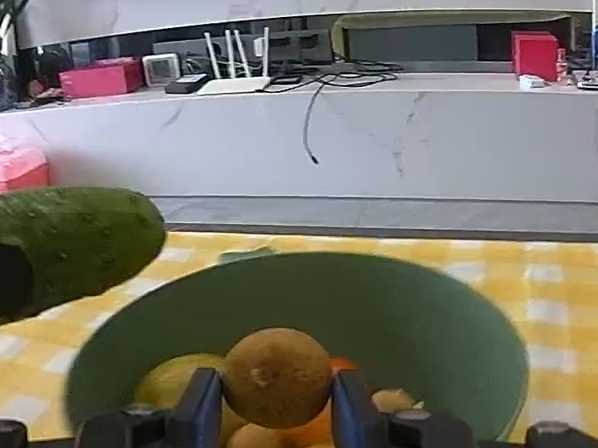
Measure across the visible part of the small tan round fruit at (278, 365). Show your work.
Physical size ≈ 2.2 cm
Endpoints: (278, 329), (278, 427)
Size in the image = 427 − 329 = 98 px
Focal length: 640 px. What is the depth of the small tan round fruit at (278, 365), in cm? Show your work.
Depth = focal length × physical size / size in the image = 640 × 2.2 / 98 = 14.4 cm
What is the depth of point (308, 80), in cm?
178.4
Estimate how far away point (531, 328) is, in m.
0.397
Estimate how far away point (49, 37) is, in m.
2.142
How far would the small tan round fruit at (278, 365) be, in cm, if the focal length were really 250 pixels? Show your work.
Depth = focal length × physical size / size in the image = 250 × 2.2 / 98 = 5.6 cm
